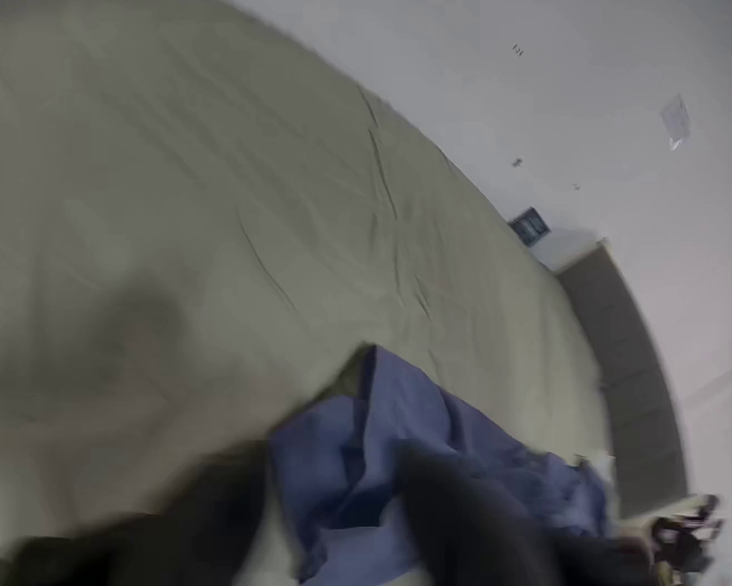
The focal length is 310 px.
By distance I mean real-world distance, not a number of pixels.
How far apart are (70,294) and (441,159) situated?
1.114 m

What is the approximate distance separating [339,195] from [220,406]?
0.277m

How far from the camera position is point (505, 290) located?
70.7cm

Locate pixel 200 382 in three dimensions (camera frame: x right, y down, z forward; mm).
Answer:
(-90, 49, 151)

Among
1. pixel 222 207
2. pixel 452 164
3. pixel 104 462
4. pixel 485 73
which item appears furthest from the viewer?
pixel 452 164

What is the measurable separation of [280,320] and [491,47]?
111.2cm

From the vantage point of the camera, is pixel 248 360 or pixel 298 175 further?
pixel 298 175

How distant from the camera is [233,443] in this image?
0.482ft

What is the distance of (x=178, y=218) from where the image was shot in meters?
0.189

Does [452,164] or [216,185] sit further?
[452,164]

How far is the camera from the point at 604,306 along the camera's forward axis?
3.617 feet

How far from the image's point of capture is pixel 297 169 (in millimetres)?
325

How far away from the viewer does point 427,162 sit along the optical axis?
0.848 metres

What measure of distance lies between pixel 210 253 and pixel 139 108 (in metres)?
0.174

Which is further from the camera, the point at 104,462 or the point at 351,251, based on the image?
the point at 351,251

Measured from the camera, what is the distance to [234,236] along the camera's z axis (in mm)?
219

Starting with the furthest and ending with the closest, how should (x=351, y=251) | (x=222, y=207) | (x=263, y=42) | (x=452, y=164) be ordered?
(x=452, y=164) > (x=263, y=42) > (x=351, y=251) > (x=222, y=207)

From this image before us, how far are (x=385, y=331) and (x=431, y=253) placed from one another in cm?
21.3

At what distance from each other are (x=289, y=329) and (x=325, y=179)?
21.6cm

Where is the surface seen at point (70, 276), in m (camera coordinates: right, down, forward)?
(-0.158, -0.011, 0.119)

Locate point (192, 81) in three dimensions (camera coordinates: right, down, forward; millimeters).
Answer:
(-196, -253, 278)

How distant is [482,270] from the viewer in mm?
632

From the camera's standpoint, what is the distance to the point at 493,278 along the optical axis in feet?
2.206
